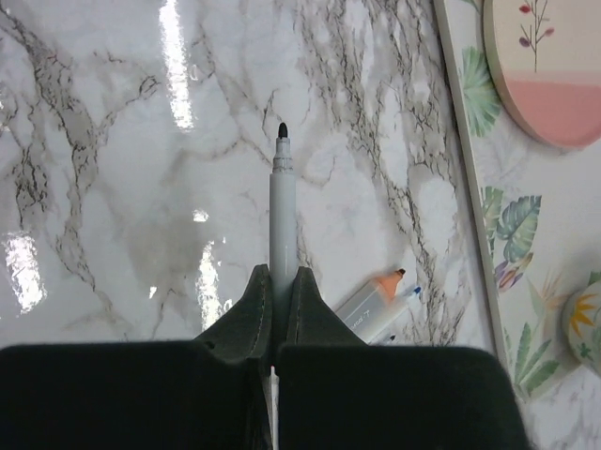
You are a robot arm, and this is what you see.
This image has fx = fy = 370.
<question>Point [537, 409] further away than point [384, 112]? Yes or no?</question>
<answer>Yes</answer>
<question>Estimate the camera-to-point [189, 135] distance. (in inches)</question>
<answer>8.4 inches</answer>
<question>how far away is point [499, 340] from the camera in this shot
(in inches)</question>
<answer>13.5 inches</answer>
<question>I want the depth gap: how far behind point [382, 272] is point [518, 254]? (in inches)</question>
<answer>2.3 inches</answer>
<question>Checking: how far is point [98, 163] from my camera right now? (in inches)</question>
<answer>7.6 inches</answer>
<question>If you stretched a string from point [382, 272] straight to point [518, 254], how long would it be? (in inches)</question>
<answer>6.0 inches</answer>
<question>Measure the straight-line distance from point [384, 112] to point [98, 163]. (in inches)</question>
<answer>7.5 inches</answer>
